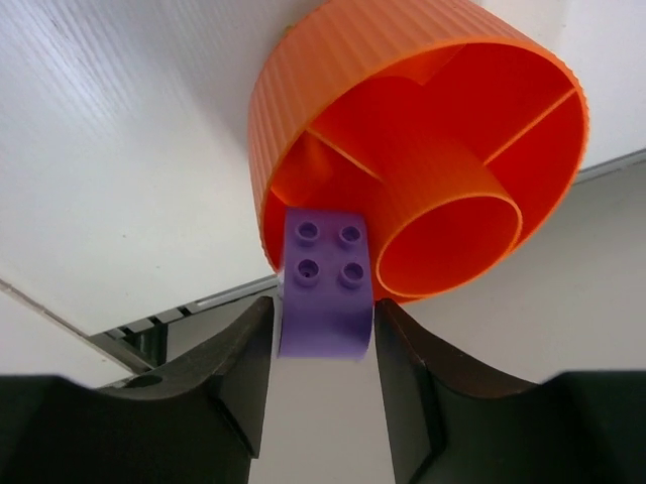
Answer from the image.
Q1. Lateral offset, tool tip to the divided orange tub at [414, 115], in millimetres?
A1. right 40 millimetres

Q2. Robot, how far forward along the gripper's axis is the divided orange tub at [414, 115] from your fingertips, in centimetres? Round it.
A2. 8 centimetres

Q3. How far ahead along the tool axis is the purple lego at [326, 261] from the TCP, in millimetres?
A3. 7 millimetres

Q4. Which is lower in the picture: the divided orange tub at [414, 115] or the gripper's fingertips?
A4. the gripper's fingertips

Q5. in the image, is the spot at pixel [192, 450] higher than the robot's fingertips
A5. no

